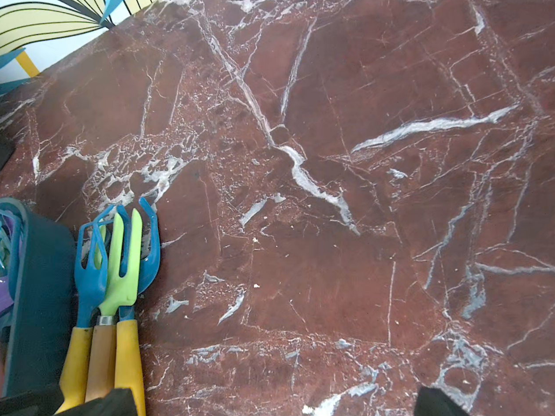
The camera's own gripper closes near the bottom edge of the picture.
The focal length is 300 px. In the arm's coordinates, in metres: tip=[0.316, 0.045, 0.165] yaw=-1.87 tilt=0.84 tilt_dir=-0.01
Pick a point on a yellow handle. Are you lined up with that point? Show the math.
Yellow handle: at (129, 367)
Where the gripper would land if it went straight down: (333, 368)
Error right in the image ≈ -0.178 m
Error up in the image ≈ -0.003 m
Image right, in the arm's axes = (cos(yaw), sin(yaw)) = (cos(-1.87), sin(-1.87)) = (-0.295, -0.956)
Image up, in the arm's axes = (-sin(yaw), cos(yaw)) = (0.956, -0.295)
Move = error right · image right + error up · image up = -0.178 · (-0.295, -0.956) + (-0.003) · (0.956, -0.295) = (0.050, 0.171) m
Target = tip + move = (0.316, 0.045) + (0.050, 0.171) = (0.366, 0.216) m
Length of the move = √(0.050² + 0.171²) = 0.178 m
Lined up (within 0.02 m)? 0.178 ≥ 0.02, so no
